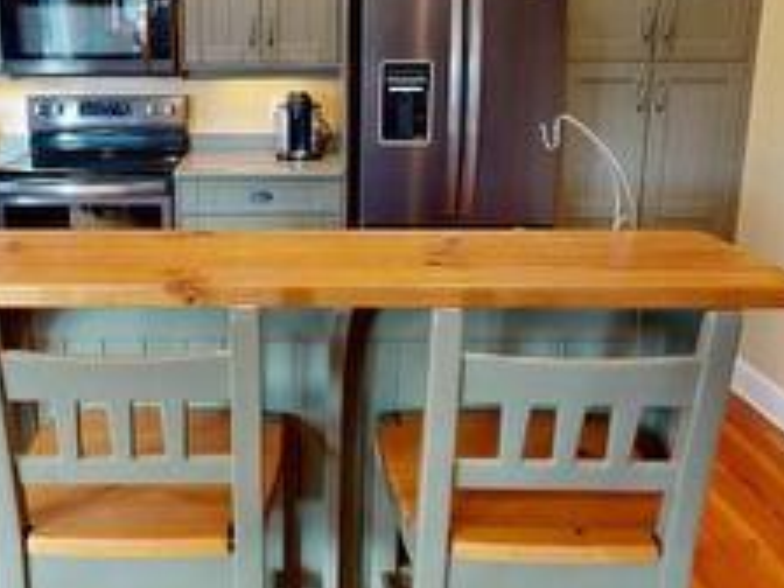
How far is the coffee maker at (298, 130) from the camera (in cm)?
365.3
